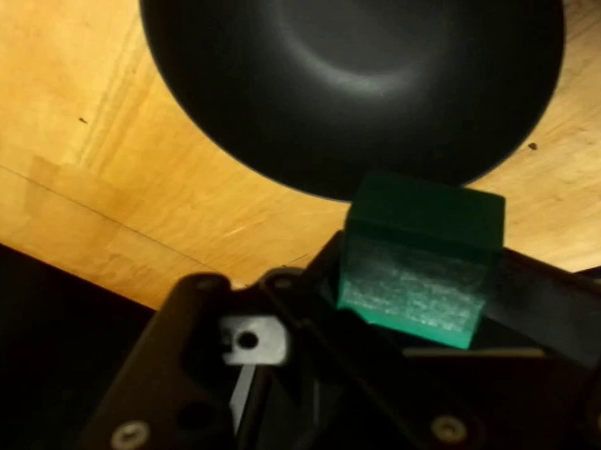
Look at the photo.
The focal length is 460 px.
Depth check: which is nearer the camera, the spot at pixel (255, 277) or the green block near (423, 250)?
The green block near (423, 250).
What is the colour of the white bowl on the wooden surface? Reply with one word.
Black
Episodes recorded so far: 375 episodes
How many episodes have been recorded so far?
So far, 375 episodes have been recorded.
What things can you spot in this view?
I can see a green block, a black bowl, a wooden surface and parts of a dark gripper.
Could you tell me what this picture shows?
A dark gripper appears to be holding a green block near the edge of a black bowl on a wooden surface.
